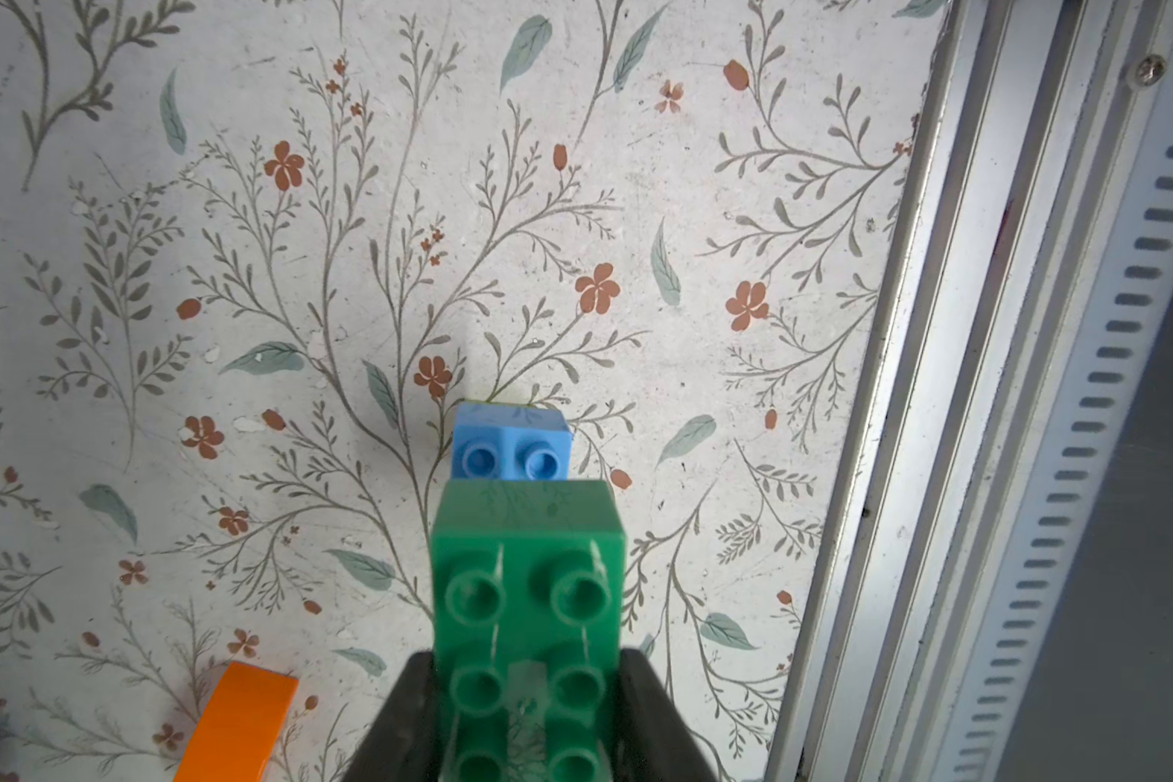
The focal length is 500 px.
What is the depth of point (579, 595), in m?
0.08
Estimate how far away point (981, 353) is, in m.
0.22
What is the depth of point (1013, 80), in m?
0.19
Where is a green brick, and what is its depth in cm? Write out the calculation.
Position in the image: (526, 545)
Opposite edges: (436, 662), (617, 662)
Apparent span = 617 - 436 = 181 px
Physical span: about 2.8 cm
Distance from the camera = focal length * physical span / apparent span = 500 * 2.8 / 181 = 7.7 cm
